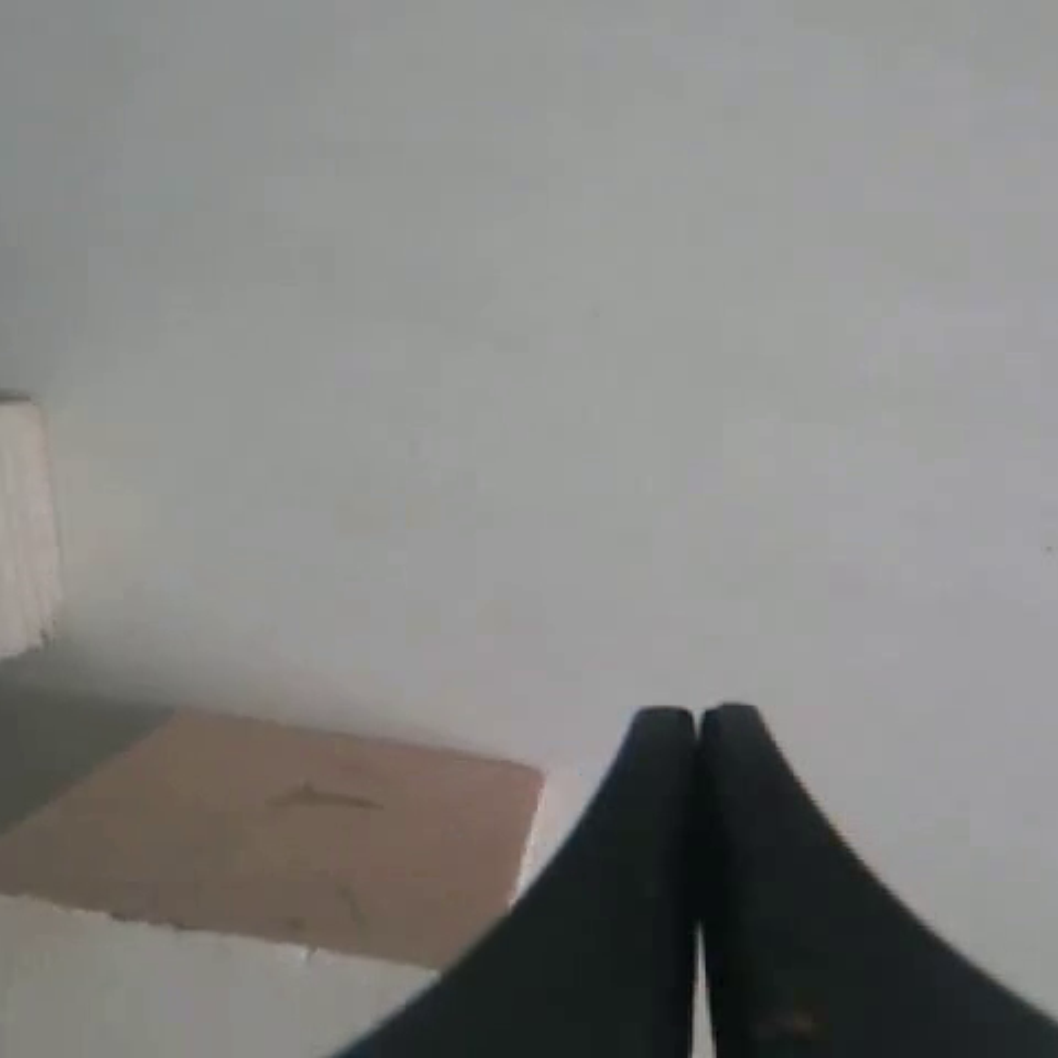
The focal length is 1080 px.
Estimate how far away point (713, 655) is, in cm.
23.8
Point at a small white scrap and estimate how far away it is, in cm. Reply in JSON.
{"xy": [18, 516], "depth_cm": 22.9}
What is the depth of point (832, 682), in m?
0.238
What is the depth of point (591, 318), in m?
0.230
